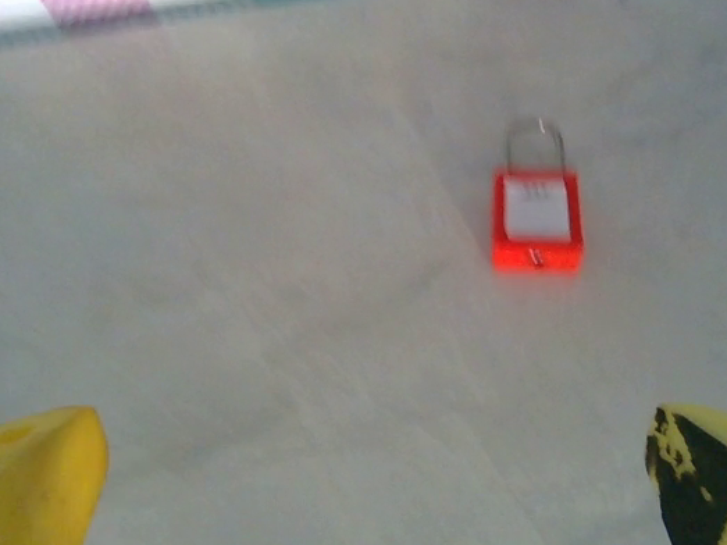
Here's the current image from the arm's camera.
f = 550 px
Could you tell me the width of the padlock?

0.038 m

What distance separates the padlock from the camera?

0.245 m

